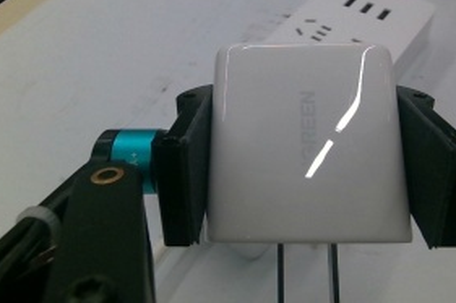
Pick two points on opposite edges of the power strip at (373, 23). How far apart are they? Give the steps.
True size ≈ 9.3 cm
Endpoints: (300, 7), (426, 35)
Size in the image = √((426 - 300)² + (35 - 7)²) = 129 px
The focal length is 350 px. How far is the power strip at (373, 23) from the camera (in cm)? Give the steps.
Depth = focal length × true size / size in the image = 350 × 9.3 / 129 = 25.2 cm
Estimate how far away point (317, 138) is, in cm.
7.6
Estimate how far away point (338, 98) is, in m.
0.079
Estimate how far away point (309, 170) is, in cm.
7.4
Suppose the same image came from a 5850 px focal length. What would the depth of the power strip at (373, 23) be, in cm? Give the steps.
Depth = focal length × true size / size in the image = 5850 × 9.3 / 129 = 421.7 cm
